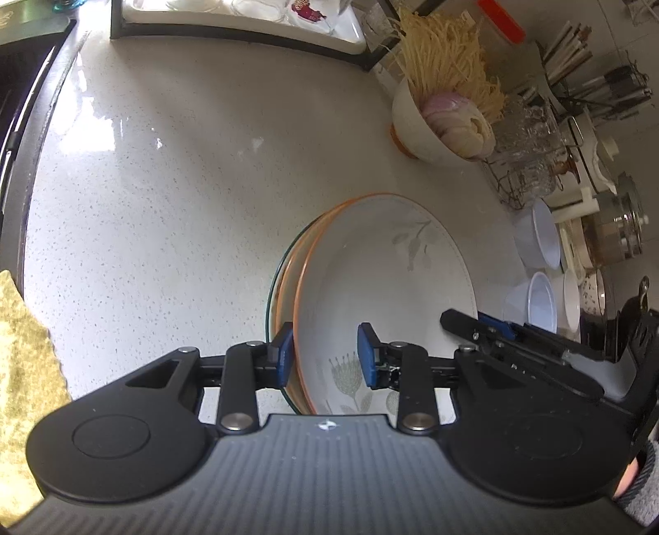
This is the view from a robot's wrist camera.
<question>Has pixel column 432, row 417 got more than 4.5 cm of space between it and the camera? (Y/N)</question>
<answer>Y</answer>
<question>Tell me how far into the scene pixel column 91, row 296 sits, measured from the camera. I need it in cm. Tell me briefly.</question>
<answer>Pixel column 91, row 296 is at a depth of 14.9 cm.</answer>
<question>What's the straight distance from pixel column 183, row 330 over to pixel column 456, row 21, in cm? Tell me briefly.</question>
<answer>The Euclidean distance from pixel column 183, row 330 to pixel column 456, row 21 measures 37.1 cm.</answer>
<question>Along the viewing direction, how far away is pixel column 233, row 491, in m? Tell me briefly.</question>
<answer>The z-distance from the camera to pixel column 233, row 491 is 0.039 m.</answer>
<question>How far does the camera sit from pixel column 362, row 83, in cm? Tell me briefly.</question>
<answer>The z-distance from the camera to pixel column 362, row 83 is 31.2 cm.</answer>
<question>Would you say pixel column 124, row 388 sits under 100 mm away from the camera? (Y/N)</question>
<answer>Y</answer>
